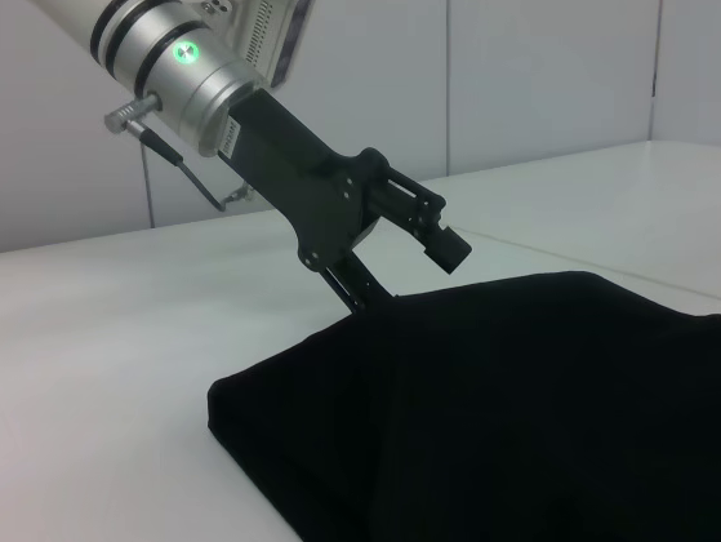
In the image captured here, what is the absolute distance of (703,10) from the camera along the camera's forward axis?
3.683 feet

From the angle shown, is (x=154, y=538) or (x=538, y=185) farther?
(x=538, y=185)

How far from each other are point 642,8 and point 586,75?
138 millimetres

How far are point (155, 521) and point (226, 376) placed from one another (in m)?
0.138

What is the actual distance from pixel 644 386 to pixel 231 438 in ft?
0.665

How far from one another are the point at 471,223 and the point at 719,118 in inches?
22.57

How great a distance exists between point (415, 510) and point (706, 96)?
1.038 metres

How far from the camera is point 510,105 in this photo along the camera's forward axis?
107.9 centimetres

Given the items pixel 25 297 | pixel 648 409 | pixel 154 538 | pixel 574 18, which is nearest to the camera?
pixel 154 538

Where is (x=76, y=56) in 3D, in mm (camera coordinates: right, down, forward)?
(-283, -214, 790)

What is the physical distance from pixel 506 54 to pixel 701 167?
0.295m

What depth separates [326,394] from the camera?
15.96 inches

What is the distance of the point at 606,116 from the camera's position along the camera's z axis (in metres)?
1.176

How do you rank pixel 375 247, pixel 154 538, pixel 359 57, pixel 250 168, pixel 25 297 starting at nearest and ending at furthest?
1. pixel 154 538
2. pixel 250 168
3. pixel 25 297
4. pixel 375 247
5. pixel 359 57

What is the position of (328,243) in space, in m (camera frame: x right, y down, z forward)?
(-0.018, -0.016, 0.443)

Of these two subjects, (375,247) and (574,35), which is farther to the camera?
(574,35)

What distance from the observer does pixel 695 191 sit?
34.87 inches

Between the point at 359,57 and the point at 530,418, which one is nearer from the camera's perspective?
the point at 530,418

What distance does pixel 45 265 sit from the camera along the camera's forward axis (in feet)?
2.308

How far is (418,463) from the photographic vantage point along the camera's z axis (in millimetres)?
330

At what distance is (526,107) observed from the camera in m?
1.095

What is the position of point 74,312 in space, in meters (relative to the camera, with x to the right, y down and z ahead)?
(-0.207, 0.030, 0.575)

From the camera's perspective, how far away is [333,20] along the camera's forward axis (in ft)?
3.003
